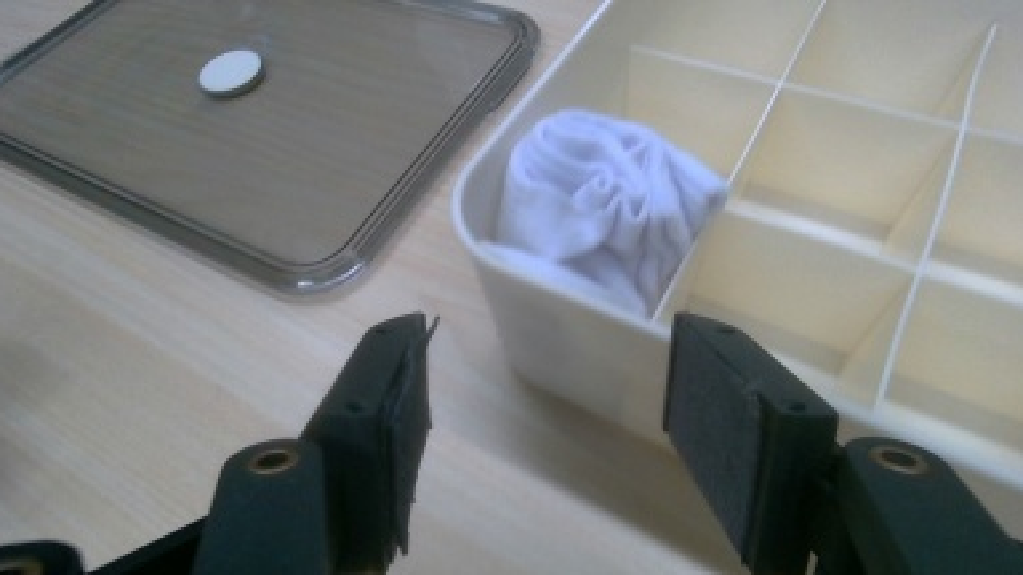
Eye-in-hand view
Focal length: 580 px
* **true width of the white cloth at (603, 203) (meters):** 0.057
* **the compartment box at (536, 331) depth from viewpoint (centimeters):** 16.8
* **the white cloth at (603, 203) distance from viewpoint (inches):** 6.2
